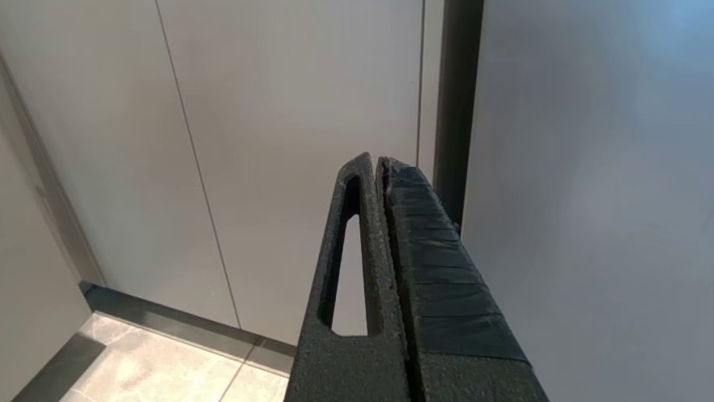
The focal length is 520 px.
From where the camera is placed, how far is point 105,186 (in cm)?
81.5

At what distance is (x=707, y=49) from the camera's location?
35.0 cm

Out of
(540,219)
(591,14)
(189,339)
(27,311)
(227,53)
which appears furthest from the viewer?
(189,339)

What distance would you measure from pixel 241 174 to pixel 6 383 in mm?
549

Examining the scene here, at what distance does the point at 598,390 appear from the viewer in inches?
22.96

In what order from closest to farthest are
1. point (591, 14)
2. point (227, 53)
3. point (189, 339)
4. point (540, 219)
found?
point (591, 14)
point (540, 219)
point (227, 53)
point (189, 339)

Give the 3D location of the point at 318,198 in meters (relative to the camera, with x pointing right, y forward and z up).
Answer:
(-0.050, 0.671, 0.003)

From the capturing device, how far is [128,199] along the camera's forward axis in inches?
32.18

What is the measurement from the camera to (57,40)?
66.2cm

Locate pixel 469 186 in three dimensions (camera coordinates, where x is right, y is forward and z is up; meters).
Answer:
(0.104, 0.489, 0.013)

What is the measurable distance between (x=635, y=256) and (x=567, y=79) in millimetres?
177

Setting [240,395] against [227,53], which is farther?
[240,395]

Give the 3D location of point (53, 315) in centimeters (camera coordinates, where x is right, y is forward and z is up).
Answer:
(-52.7, 88.4, -19.9)

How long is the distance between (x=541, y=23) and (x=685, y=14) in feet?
0.290

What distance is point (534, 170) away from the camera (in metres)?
0.453

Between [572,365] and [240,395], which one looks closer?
[572,365]

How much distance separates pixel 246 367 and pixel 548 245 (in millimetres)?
665

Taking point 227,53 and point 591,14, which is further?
point 227,53

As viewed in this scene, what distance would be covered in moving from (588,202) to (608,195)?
0.053ft

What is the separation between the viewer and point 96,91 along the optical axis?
0.694m

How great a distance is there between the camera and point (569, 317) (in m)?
0.535

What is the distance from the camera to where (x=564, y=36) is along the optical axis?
380mm

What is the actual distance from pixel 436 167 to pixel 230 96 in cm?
26.1
